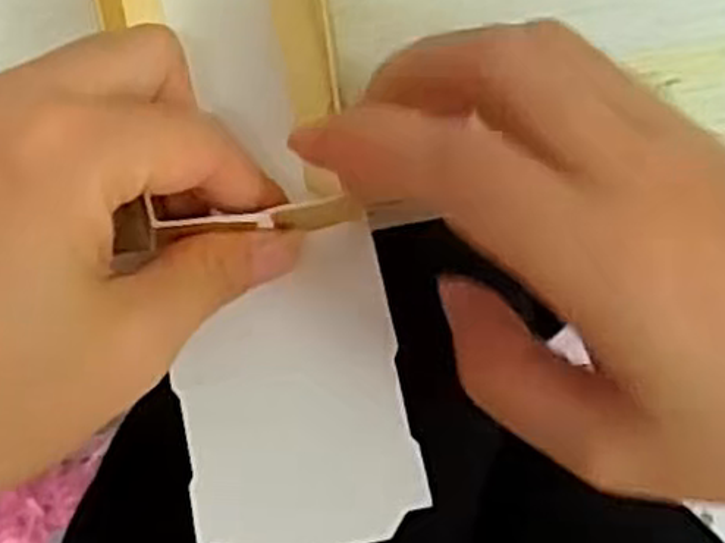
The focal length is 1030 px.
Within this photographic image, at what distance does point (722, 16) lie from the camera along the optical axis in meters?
0.27

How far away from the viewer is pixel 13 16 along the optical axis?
0.25m

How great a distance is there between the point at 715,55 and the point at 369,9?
88 millimetres

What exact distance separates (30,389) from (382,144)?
0.263 ft

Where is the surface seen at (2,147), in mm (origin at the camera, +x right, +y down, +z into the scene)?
(-65, -22, 179)

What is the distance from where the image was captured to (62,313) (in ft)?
0.61

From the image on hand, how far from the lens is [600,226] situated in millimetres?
192

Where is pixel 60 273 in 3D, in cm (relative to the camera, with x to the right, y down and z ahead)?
(-5.6, 0.0, 18.4)

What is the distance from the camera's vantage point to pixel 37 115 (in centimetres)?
18.0

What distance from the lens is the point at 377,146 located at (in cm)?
19.9

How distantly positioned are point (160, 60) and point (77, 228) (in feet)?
0.15

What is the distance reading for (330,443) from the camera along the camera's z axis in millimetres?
240

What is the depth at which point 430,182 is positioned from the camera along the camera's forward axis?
0.19 meters

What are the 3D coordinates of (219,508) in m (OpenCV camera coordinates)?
(-0.033, 0.052, 0.234)

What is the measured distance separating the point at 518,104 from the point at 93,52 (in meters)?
0.08

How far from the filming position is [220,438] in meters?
0.24
